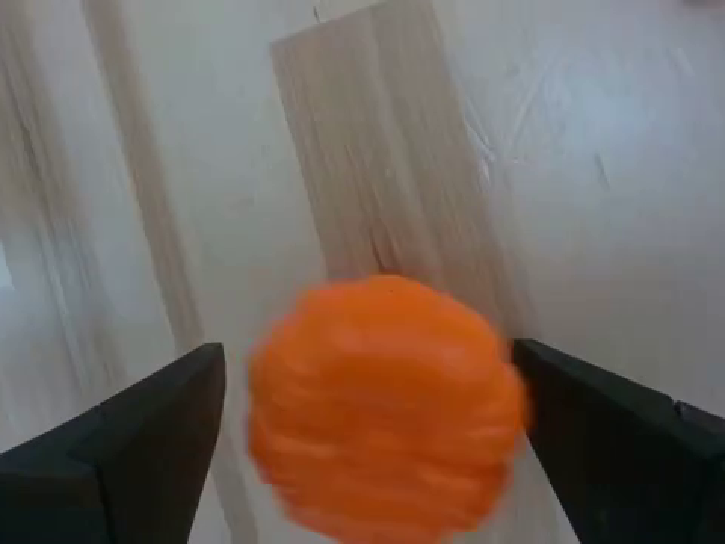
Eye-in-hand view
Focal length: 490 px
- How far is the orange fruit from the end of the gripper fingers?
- About 2.7 centimeters.
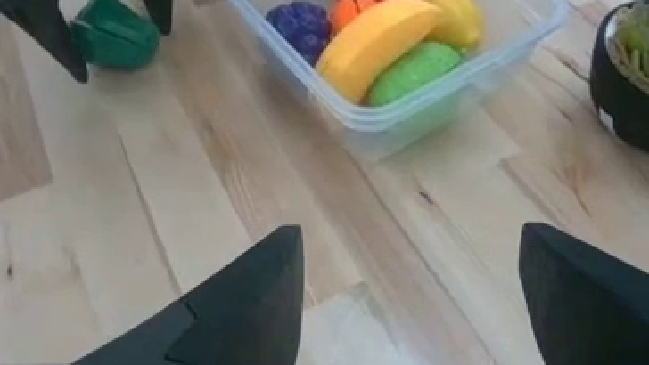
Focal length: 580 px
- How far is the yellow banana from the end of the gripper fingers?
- About 23.7 centimeters.
